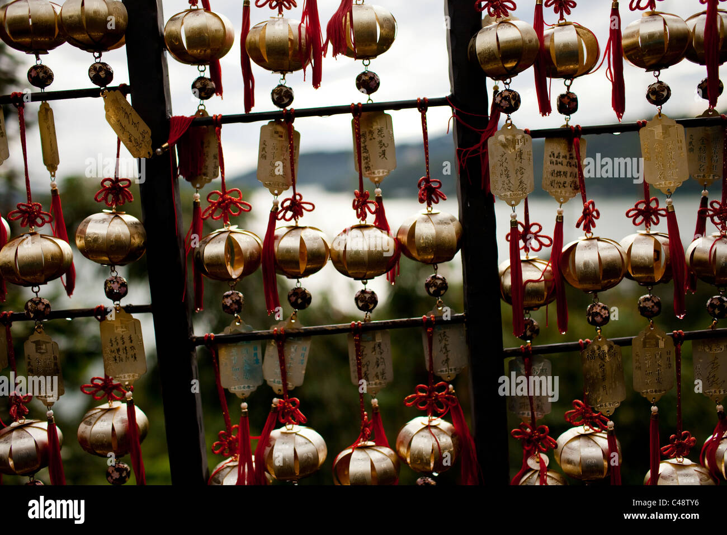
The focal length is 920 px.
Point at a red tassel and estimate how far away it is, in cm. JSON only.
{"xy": [559, 275], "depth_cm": 79.5}
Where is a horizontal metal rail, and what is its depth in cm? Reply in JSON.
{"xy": [329, 329], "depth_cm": 79.2}
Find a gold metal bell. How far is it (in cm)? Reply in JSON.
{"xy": [111, 238], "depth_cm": 77.5}
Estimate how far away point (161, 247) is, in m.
0.786
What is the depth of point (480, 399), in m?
0.794
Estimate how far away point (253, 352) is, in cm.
80.8
